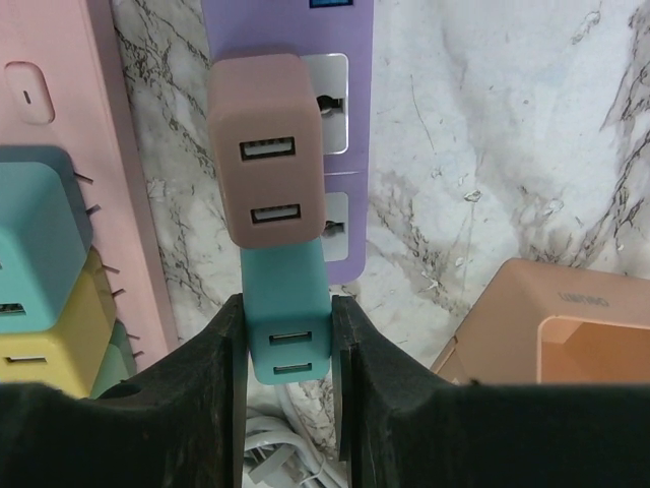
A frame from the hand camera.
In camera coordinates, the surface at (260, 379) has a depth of 13.6 cm.
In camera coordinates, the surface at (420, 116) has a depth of 18.2 cm.
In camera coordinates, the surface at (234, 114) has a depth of 9.6 cm.
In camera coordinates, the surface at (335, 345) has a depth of 10.2 cm.
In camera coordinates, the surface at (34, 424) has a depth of 3.2 cm.
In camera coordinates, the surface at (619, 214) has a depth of 23.1 cm.
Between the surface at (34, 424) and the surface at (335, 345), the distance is 7.5 cm.
